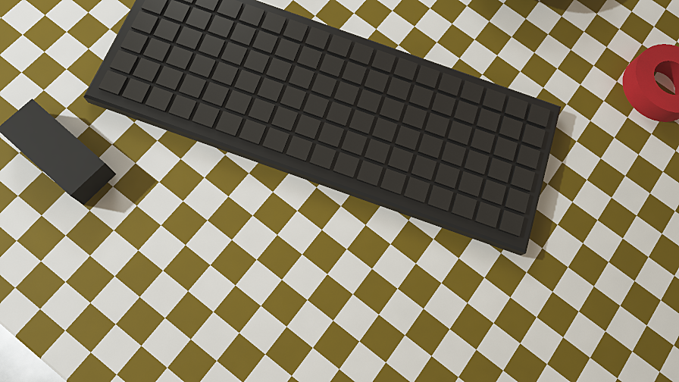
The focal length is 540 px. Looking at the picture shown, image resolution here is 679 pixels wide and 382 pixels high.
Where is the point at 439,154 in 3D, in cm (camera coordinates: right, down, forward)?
(7.8, -2.9, 42.6)

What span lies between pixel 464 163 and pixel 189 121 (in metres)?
0.215

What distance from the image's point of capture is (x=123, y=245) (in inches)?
15.72

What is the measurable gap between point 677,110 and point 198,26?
39.8cm

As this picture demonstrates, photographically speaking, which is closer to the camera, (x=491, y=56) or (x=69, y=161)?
(x=69, y=161)

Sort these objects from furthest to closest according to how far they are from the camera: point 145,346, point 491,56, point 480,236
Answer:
point 491,56
point 480,236
point 145,346

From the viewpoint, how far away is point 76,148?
390mm

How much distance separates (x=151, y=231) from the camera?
0.404 m

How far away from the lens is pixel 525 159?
427 mm

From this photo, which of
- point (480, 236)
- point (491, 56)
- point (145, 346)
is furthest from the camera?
point (491, 56)

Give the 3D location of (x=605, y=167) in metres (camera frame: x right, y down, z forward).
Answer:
(0.220, -0.019, 0.450)

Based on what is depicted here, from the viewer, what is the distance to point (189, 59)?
1.402ft

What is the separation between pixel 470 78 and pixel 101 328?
34.1cm

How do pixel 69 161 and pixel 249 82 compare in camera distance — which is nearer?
pixel 69 161

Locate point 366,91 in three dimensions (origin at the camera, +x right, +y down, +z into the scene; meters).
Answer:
(0.021, -0.079, 0.432)

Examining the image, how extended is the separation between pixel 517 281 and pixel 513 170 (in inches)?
3.41

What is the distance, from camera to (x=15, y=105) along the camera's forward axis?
0.422m

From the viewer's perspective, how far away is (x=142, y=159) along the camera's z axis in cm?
41.9

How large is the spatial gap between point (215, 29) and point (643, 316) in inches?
15.87

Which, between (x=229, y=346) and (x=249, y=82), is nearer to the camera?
(x=229, y=346)

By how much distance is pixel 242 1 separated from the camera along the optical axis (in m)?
0.449

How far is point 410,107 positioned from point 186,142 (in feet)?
0.585

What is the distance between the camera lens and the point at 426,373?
0.392 meters
